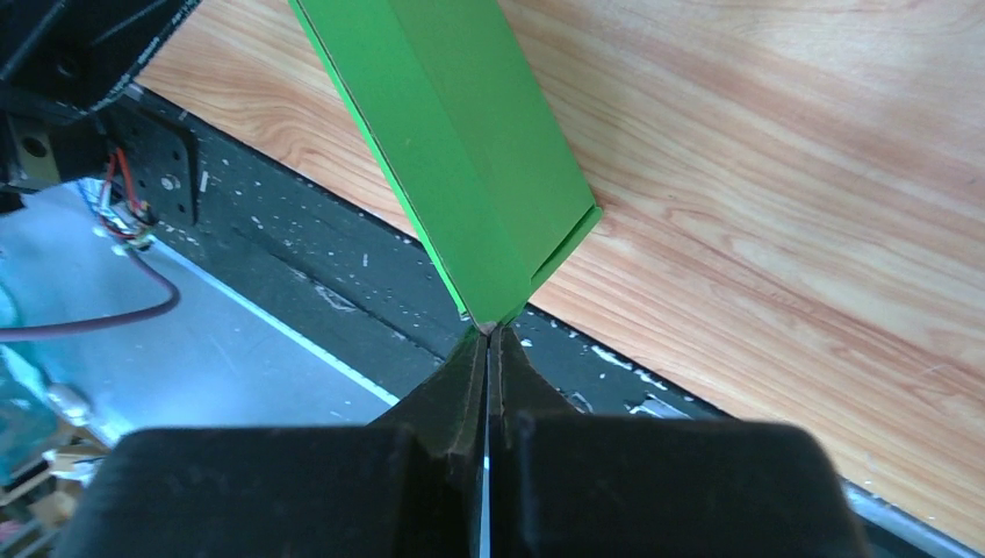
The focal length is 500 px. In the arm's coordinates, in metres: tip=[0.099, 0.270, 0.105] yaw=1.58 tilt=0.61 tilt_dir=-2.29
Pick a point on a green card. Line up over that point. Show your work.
Green card: at (425, 63)
Going straight down, the gripper lands at: (574, 228)
Offset right in the image ≈ -0.029 m
Offset up in the image ≈ 0.072 m
Image right, in the arm's axes = (cos(yaw), sin(yaw)) = (cos(1.58), sin(1.58)) = (-0.009, 1.000)
Image up, in the arm's axes = (-sin(yaw), cos(yaw)) = (-1.000, -0.009)
Move = offset right × image right + offset up × image up = -0.029 × (-0.009, 1.000) + 0.072 × (-1.000, -0.009) = (-0.072, -0.030) m
Target = tip + move = (0.099, 0.270) + (-0.072, -0.030) = (0.027, 0.240) m
Length of the move = √((-0.072)² + (-0.030)²) = 0.078 m
Lined up before the move (within 0.02 m)? 0.078 ≥ 0.02, so no
